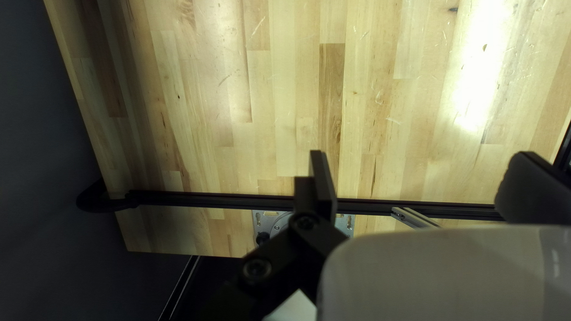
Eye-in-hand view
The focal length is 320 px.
Depth comparison of pixel column 73, row 126 and pixel column 467, row 307: the farther is pixel column 73, row 126.
Comparing pixel column 562, row 75 and pixel column 46, row 96, the smaller distance from the camera belongs to pixel column 562, row 75.
The distance from the camera to pixel column 200, row 35 minus the distance to pixel column 334, row 254 comes out to 381 mm.
